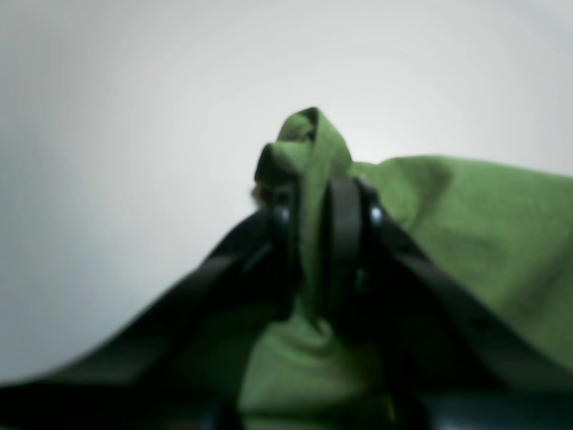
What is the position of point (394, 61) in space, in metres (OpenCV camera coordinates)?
(0.054, -0.077, 0.158)

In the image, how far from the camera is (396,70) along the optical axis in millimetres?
155

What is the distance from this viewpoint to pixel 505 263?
11.4 centimetres

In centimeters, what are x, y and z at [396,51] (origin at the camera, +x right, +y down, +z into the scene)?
(5.6, -8.3, 16.0)

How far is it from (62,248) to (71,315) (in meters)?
0.025

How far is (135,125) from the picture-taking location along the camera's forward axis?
0.148 metres

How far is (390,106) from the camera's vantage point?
0.147m

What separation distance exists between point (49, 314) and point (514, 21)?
254 millimetres

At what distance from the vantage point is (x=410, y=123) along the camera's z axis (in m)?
0.142

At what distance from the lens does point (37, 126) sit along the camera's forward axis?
0.490 ft

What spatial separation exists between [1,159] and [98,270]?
0.069 meters

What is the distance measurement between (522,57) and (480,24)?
0.029 m

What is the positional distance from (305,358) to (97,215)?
0.094 m

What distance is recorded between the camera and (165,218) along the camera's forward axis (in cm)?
12.9

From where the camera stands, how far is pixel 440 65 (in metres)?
0.155

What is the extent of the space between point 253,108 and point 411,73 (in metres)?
0.079

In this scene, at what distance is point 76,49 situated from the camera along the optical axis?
6.64 inches

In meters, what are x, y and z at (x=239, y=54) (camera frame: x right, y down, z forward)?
(-0.022, -0.079, 0.163)
